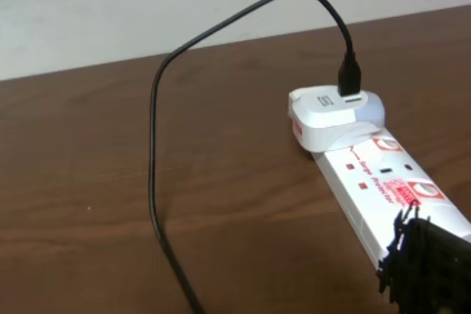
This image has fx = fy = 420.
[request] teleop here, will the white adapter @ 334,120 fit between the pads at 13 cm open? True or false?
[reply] true
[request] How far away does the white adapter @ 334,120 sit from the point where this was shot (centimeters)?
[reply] 34.1 cm
